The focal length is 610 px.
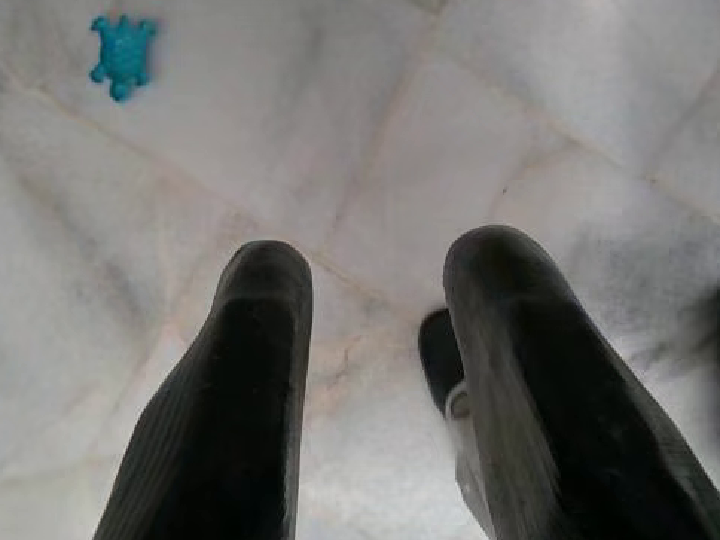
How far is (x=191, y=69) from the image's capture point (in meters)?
0.640

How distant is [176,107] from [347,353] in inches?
12.72

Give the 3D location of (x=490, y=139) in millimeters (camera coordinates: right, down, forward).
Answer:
(135, -136, 627)

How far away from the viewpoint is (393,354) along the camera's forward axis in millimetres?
645

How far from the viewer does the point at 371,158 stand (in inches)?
25.06

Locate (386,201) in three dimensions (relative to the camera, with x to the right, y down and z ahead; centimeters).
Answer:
(2.8, -7.2, 63.8)

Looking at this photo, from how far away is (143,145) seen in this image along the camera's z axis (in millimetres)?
648

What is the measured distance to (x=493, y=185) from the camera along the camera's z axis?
2.064ft

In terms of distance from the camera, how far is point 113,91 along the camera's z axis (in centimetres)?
63.7

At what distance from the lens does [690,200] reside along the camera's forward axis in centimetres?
62.0

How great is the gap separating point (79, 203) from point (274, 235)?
22.2cm

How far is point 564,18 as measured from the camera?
61.7 centimetres

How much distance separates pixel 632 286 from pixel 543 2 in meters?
0.307

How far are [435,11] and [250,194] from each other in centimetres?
27.5

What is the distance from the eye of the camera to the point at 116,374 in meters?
0.664

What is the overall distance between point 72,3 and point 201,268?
0.328 m

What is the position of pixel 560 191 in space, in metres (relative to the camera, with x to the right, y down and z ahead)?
(0.206, -0.081, 0.626)

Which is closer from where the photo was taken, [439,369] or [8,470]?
[439,369]

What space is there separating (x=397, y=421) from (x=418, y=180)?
255 millimetres
